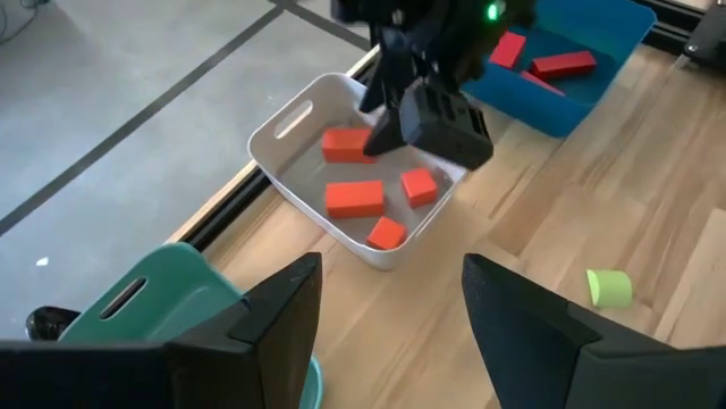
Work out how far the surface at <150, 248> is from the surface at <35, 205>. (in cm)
59.4 cm
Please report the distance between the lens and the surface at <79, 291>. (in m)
1.310 m
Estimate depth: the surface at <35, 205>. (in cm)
150.0 cm
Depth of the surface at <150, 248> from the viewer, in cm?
136.5 cm
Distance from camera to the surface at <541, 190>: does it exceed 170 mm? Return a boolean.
true
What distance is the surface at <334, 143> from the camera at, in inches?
16.6 in
